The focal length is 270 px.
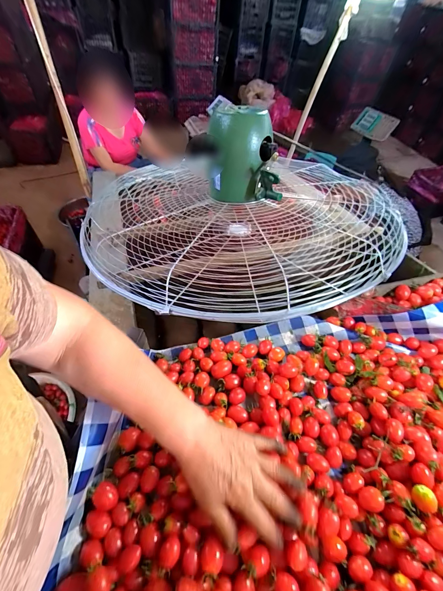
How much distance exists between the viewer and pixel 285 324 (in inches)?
21.85

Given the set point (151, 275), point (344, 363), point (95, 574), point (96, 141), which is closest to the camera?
point (95, 574)

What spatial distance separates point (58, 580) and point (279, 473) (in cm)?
27.2

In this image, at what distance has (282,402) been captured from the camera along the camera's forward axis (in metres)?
0.440

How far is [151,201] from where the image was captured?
0.833 metres

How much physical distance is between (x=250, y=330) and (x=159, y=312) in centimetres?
20.1

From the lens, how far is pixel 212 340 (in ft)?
1.698

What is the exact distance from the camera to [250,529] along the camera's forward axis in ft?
1.019

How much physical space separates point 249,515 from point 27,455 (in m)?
0.255

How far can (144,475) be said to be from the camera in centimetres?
36.2

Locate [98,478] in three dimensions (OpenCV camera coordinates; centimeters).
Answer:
(-16.3, 24.3, 35.9)

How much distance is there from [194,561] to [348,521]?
0.656 ft

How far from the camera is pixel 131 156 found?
1930 millimetres

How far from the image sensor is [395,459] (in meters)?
0.367

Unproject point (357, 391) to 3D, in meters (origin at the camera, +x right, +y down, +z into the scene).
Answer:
(0.228, 0.162, 0.452)

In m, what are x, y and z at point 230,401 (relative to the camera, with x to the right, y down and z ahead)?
(0.015, 0.174, 0.441)

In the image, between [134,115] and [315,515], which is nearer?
[315,515]

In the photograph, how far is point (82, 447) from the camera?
0.310m

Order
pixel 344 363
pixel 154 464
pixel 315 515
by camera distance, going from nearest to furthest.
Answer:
pixel 315 515 < pixel 154 464 < pixel 344 363

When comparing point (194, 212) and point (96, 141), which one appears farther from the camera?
point (96, 141)

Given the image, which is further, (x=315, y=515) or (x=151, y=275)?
(x=151, y=275)

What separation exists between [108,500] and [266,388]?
262mm

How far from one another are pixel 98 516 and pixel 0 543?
23.3cm
